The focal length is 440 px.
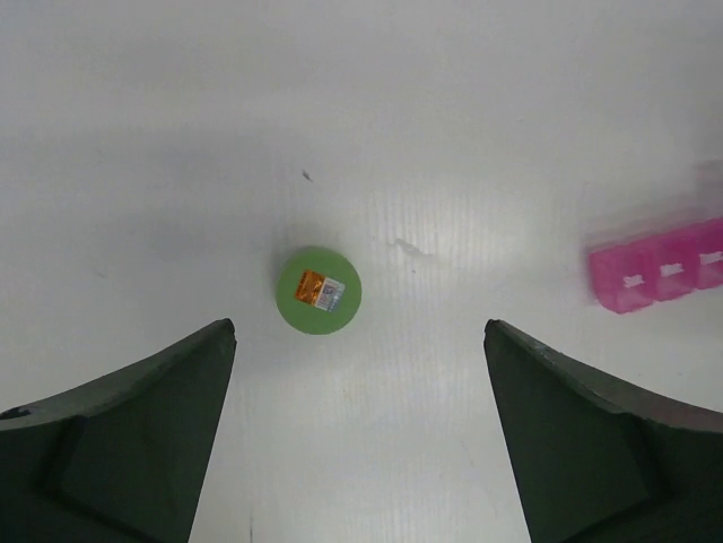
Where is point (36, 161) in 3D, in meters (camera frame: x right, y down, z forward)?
(-0.176, -0.063, 0.235)

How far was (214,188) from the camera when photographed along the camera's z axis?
24.9cm

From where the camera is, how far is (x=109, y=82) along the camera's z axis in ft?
0.769

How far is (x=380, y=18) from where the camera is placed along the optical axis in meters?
0.248

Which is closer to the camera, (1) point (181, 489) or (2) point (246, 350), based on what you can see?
(1) point (181, 489)

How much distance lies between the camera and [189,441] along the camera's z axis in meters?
0.111

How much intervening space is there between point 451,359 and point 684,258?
156 mm

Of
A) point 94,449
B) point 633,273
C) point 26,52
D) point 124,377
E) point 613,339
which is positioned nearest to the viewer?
point 94,449

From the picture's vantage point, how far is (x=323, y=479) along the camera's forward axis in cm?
28.2

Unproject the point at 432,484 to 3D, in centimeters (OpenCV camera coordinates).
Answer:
(4.5, 13.7, 29.3)

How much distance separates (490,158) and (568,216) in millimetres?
64

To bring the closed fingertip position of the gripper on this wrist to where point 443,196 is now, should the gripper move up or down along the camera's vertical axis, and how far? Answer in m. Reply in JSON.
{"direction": "up", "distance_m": 0.067}

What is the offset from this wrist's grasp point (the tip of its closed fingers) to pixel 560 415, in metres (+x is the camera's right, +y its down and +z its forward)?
(0.043, 0.012, -0.057)

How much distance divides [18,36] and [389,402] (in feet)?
0.936

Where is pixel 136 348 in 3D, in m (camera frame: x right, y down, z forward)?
(-0.133, 0.041, 0.256)

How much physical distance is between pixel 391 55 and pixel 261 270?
144 millimetres

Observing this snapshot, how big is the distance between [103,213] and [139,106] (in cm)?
6.1

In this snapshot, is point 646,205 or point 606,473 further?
point 646,205

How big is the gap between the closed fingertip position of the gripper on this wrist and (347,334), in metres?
0.123

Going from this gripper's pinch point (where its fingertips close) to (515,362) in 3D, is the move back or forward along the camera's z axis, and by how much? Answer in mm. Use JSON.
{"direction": "back", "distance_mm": 29}

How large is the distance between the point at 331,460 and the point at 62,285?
0.189m

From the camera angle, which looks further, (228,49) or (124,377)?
(228,49)

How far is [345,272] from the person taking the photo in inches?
9.87

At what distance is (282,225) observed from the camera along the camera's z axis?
10.12 inches

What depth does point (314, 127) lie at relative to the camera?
0.252 m

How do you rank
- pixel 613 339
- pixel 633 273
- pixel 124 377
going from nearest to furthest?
pixel 124 377, pixel 633 273, pixel 613 339

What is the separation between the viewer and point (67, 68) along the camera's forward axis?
231 mm
